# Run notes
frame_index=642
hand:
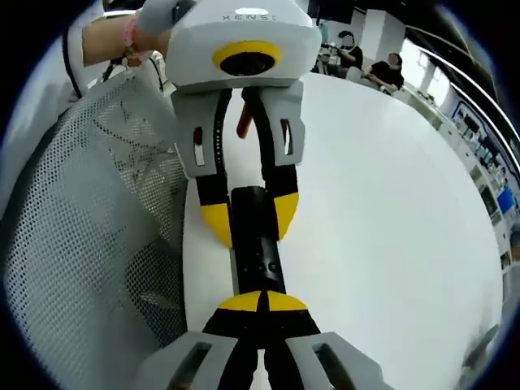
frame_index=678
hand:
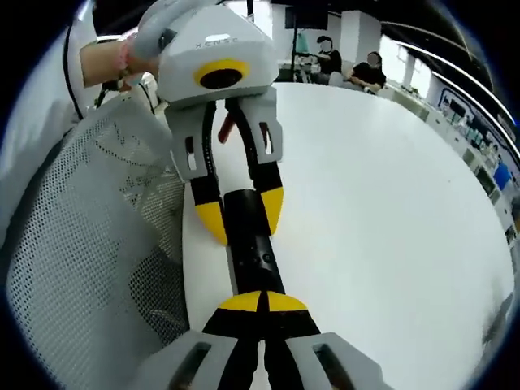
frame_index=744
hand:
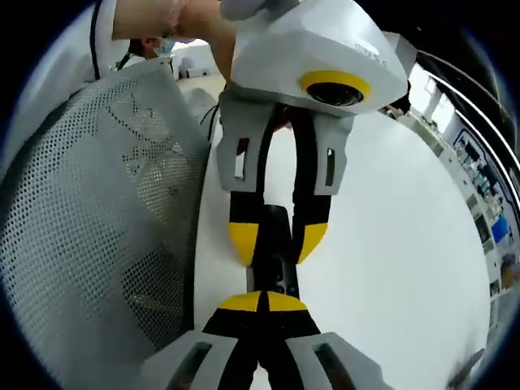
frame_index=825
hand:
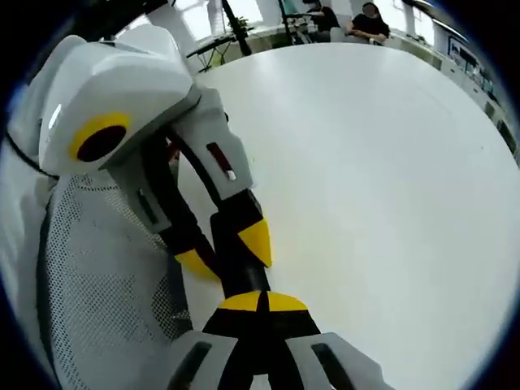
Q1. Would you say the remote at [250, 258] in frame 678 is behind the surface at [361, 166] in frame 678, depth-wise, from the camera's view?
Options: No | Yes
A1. No

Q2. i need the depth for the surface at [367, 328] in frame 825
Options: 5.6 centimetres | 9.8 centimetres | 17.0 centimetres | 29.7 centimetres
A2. 9.8 centimetres

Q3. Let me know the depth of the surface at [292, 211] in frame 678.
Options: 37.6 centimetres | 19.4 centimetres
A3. 19.4 centimetres

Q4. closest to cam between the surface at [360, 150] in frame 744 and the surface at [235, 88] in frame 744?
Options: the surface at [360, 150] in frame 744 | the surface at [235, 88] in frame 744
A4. the surface at [235, 88] in frame 744

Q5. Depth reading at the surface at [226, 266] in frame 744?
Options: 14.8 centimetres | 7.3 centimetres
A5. 14.8 centimetres

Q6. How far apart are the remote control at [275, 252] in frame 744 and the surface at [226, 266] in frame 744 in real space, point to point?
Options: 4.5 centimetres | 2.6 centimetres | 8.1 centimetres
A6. 4.5 centimetres

